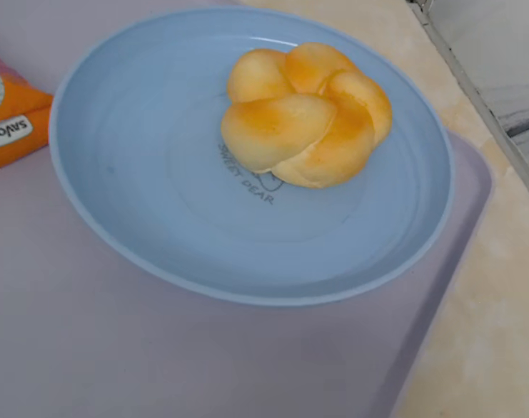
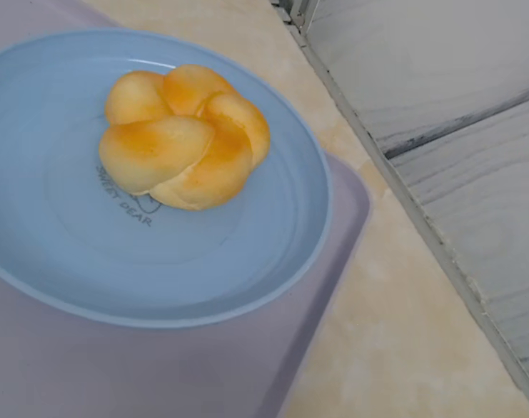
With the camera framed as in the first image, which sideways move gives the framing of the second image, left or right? right
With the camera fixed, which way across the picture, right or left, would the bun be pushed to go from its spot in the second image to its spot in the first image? right
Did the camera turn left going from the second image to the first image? yes
